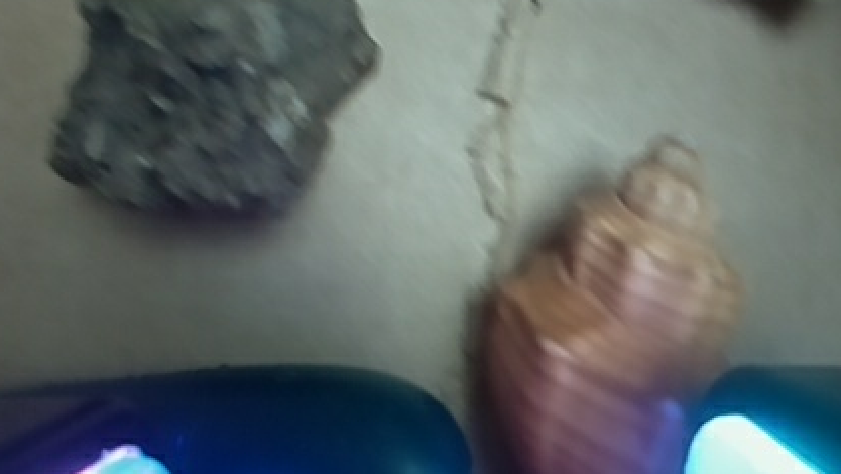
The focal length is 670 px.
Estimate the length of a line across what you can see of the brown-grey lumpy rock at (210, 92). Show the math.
Physical span ≈ 3.5 cm
Opposite edges: (67, 92), (351, 92)
Span in pixels = 351 − 67 = 284 px
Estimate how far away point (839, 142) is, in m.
0.096
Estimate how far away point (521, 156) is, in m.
0.095
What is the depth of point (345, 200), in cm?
9.4
